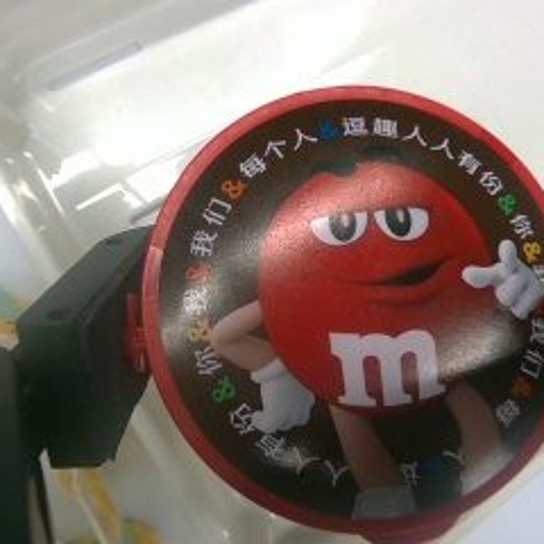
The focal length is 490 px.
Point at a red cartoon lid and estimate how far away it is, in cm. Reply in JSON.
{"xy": [318, 384], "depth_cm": 7.4}
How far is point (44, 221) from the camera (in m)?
0.160
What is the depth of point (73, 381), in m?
0.069
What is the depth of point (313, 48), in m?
0.190
